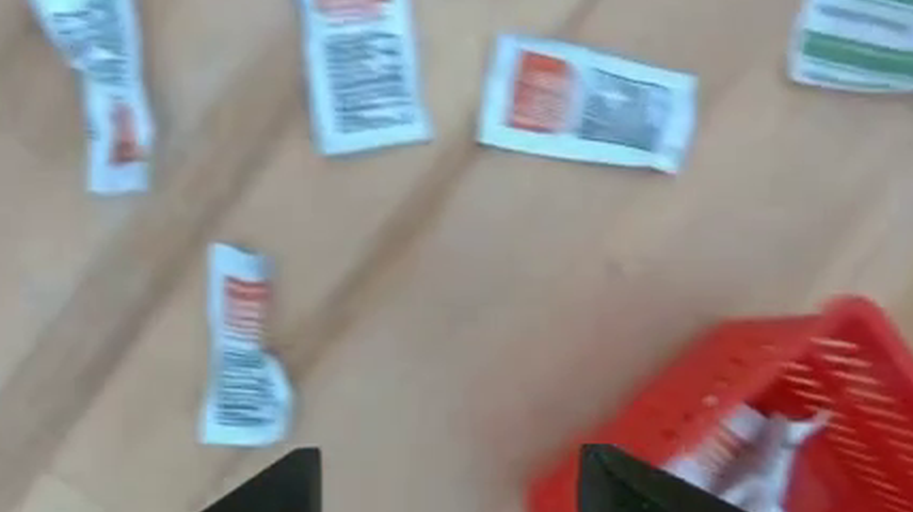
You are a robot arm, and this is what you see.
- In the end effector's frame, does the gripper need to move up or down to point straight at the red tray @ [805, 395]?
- down
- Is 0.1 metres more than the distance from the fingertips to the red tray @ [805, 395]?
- no
